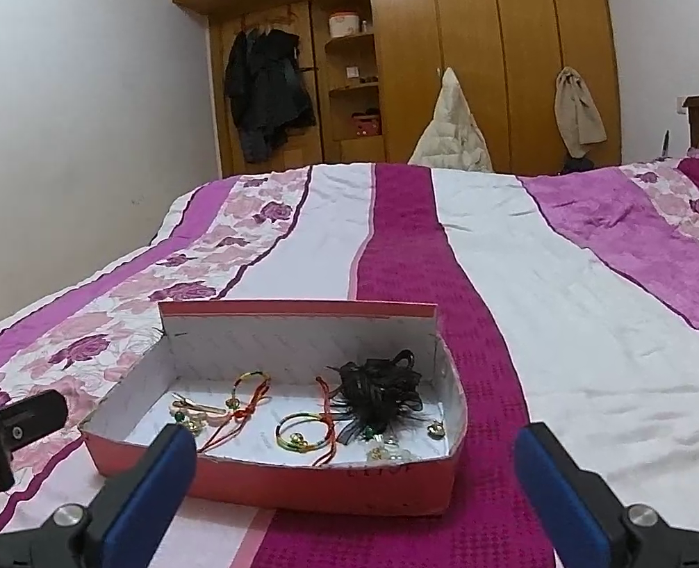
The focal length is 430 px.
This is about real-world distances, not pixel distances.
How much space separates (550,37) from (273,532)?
2.918m

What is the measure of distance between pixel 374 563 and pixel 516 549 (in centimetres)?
8.4

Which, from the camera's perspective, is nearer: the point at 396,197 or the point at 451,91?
the point at 396,197

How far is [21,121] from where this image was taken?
4.563ft

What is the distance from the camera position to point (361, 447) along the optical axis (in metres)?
0.307

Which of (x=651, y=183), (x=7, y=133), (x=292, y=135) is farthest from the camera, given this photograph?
(x=292, y=135)

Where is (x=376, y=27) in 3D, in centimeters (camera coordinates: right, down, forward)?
(16.3, -161.2, 232.5)

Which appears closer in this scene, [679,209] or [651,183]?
[679,209]

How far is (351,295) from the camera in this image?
60.9cm

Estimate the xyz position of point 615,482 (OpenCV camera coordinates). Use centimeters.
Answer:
(18.3, 13.3, 22.8)

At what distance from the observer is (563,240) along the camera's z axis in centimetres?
85.0

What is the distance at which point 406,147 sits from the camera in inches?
101.10

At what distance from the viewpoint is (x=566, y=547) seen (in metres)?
0.068

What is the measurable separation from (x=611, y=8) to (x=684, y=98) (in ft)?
3.371

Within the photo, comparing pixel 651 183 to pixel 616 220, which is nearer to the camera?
pixel 616 220

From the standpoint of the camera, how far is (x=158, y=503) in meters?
0.078

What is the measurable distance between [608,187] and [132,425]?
1344 millimetres

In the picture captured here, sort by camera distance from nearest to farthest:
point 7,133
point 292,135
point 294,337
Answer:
point 294,337 → point 7,133 → point 292,135

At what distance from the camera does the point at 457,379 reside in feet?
1.010

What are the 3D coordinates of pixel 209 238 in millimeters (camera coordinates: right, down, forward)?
(-364, -120, 1069)

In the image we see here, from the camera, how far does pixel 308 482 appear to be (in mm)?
236

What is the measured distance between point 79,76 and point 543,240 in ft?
7.397

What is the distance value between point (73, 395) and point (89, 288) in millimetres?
468
